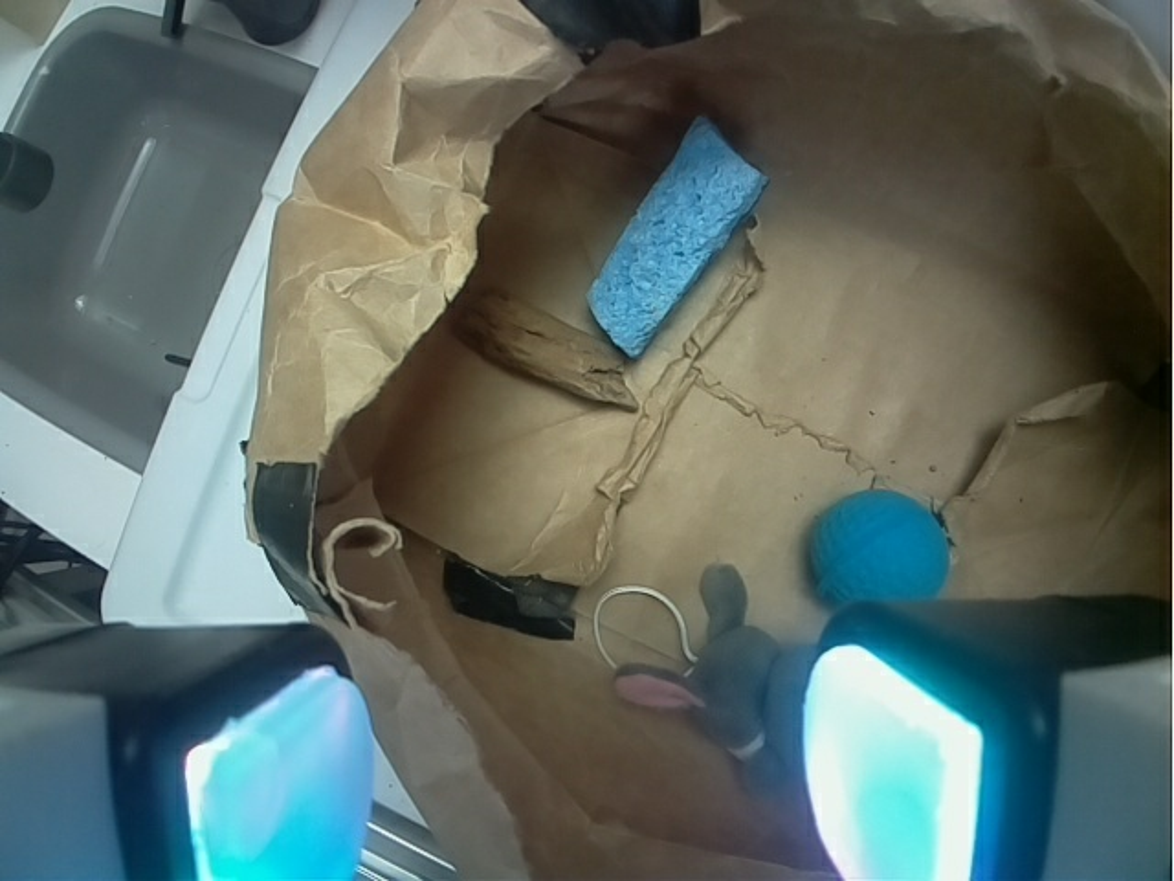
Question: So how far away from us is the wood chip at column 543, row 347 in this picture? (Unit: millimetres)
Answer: 200 millimetres.

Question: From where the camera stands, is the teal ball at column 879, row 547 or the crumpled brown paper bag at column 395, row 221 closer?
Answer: The crumpled brown paper bag.

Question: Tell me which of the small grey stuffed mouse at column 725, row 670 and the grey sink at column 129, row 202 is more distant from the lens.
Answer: The grey sink.

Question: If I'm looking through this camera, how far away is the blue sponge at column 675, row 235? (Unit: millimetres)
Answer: 181 millimetres.

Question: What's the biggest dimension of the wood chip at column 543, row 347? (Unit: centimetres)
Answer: 6.8 centimetres.

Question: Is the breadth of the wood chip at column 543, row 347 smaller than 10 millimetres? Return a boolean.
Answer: False

